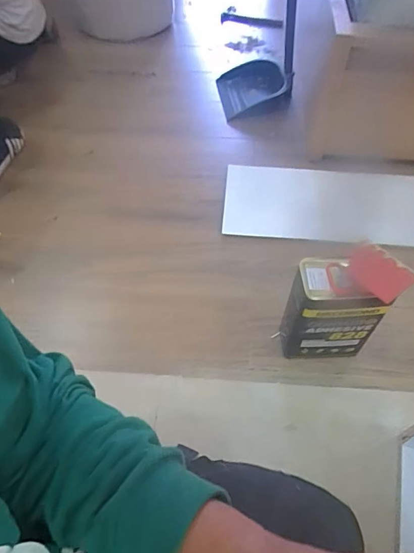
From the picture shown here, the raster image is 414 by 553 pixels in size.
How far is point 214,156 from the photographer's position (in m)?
1.228

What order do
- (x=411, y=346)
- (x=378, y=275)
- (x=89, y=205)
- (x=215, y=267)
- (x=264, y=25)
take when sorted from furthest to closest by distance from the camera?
(x=264, y=25) → (x=89, y=205) → (x=215, y=267) → (x=411, y=346) → (x=378, y=275)

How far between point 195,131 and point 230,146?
12.6 centimetres

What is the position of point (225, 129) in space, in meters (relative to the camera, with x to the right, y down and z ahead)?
(0.062, -0.487, 1.302)

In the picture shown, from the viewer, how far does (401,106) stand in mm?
1105

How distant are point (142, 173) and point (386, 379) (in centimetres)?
84.9

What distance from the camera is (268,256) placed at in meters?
1.000

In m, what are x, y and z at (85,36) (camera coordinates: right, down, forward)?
(-0.486, -0.964, 1.599)

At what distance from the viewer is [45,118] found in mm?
1260

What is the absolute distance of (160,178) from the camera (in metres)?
1.173

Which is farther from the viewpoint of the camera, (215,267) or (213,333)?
(215,267)

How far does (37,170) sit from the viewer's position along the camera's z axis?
1.178 metres

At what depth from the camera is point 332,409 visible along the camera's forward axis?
0.777 m

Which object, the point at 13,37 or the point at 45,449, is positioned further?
the point at 13,37

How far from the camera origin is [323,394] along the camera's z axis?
2.626 ft

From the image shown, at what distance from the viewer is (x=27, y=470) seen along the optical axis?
0.297 metres

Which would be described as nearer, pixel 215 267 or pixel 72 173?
pixel 215 267

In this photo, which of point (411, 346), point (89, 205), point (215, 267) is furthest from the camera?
point (89, 205)

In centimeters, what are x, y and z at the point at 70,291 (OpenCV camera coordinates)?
(-31.7, 3.5, 95.6)

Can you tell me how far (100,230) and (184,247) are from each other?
0.237m

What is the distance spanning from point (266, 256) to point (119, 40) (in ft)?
3.942

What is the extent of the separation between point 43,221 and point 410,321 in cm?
95.3

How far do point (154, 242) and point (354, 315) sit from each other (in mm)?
547
